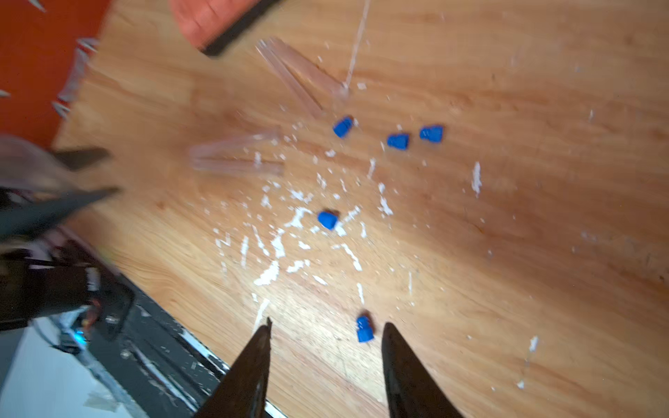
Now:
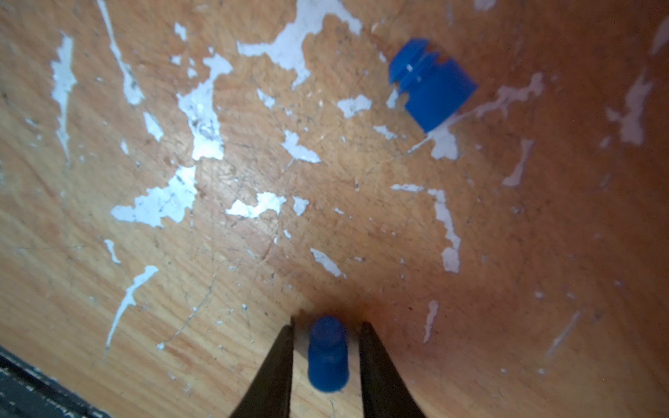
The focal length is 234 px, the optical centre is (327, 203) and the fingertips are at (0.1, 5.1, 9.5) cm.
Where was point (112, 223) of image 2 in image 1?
[254, 286]
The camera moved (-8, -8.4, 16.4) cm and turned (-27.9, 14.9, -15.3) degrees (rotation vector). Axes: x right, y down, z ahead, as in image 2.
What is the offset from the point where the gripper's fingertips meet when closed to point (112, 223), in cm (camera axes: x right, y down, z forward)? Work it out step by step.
In image 1: (254, 286)
Lens distortion: small, but non-square pixels can throw off triangulation
Estimated depth ≈ 9.1 cm
Right of the camera = (x − centre x) × depth / focal length = (112 − 327) × 9.1 / 234 = -8.4 cm
Down from the camera = (y − centre y) × depth / focal length = (223 − 203) × 9.1 / 234 = 0.8 cm
From the fingertips = (right, down, depth) − fingertips = (-8.4, 0.8, 9.1) − (0.1, 5.1, 9.5) = (-8.5, -4.3, -0.4) cm
If I closed now, would that point be between the fingertips? no
